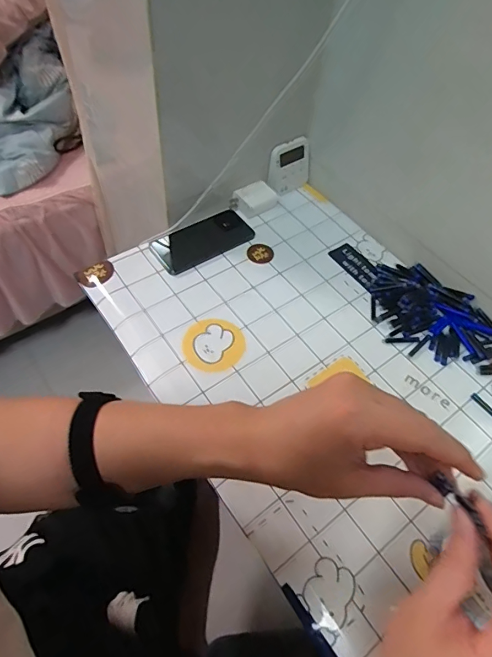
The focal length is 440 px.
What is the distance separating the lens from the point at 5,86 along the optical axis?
103.9 centimetres

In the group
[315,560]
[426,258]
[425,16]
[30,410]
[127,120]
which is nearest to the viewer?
[30,410]

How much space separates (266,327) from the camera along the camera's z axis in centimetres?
57.8

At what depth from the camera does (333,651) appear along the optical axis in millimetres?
397

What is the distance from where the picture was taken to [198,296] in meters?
0.602

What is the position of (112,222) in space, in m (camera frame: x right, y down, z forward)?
(-0.355, -0.284, 1.167)

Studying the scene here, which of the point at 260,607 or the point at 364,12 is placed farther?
the point at 260,607

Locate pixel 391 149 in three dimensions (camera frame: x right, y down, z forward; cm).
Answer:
(21.5, -26.4, 63.2)

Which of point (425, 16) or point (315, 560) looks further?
point (425, 16)

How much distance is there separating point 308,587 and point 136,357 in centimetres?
31.0

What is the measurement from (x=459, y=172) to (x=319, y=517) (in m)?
0.472

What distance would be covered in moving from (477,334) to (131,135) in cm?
87.3

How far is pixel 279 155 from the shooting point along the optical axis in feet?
2.274

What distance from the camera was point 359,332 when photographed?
1.929ft

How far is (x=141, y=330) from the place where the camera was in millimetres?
564

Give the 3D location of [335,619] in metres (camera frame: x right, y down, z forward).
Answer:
(0.082, 0.263, 0.407)

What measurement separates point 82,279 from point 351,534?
45.5 centimetres

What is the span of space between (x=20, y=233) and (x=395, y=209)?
33.74 inches

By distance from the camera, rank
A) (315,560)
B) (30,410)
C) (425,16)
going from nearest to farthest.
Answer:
(30,410) < (315,560) < (425,16)

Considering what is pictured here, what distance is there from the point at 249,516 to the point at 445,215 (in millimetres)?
480

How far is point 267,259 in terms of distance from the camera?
2.145 feet

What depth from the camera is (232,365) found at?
0.542 metres

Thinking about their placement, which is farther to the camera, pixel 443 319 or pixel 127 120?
pixel 127 120
